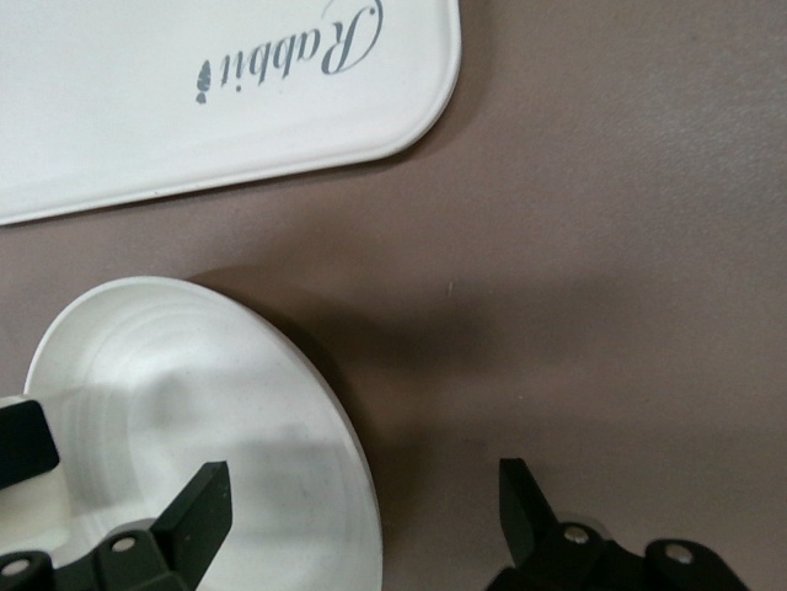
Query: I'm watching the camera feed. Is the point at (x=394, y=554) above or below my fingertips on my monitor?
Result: below
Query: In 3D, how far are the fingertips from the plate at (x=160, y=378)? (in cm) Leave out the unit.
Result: 12.2
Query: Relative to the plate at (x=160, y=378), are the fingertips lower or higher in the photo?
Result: lower
